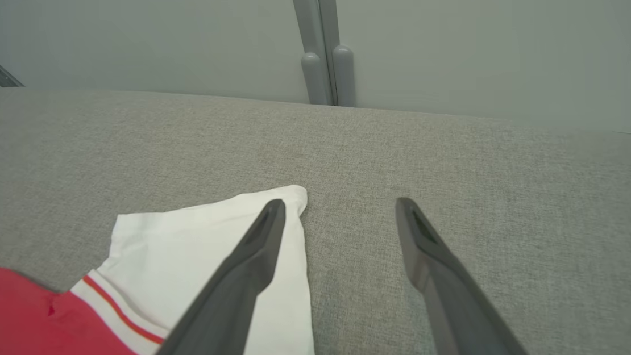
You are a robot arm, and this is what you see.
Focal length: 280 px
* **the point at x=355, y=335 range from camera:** 144 mm
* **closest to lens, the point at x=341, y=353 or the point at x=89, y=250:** the point at x=341, y=353
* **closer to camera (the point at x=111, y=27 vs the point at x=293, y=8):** the point at x=293, y=8
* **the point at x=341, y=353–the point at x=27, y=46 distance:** 1013 mm
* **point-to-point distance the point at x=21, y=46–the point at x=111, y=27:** 338 mm
